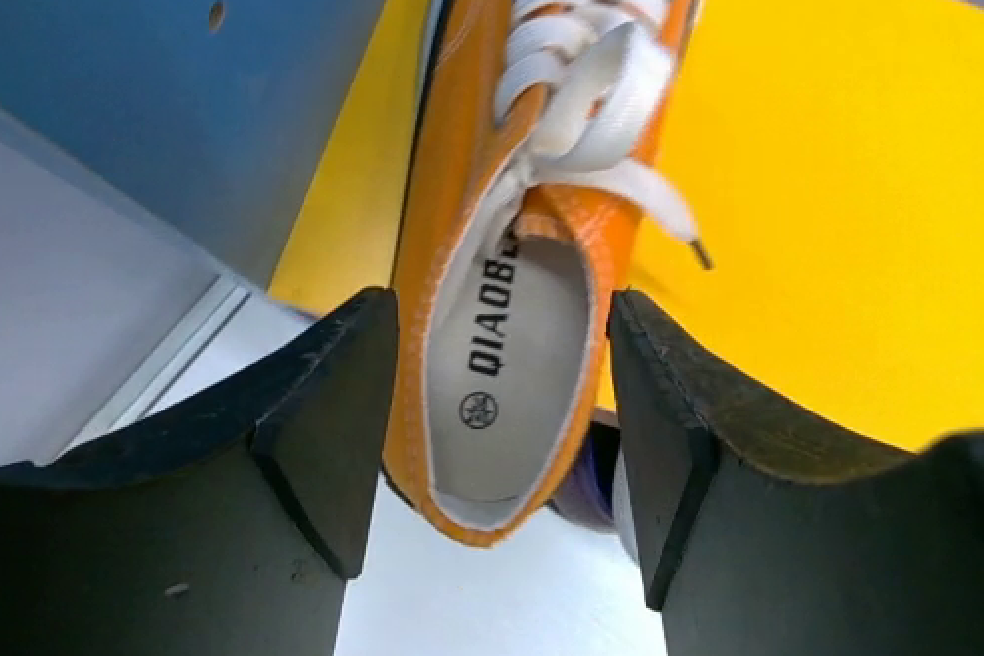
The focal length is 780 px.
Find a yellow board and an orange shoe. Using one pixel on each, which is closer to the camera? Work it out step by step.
Yellow board: pixel (921, 179), depth ≈ 28.8 cm
Orange shoe: pixel (563, 4), depth ≈ 19.9 cm
Depths: 19.9 < 28.8
Closer: orange shoe
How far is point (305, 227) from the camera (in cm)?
25.1
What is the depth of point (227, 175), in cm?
18.5
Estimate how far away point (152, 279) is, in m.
0.447
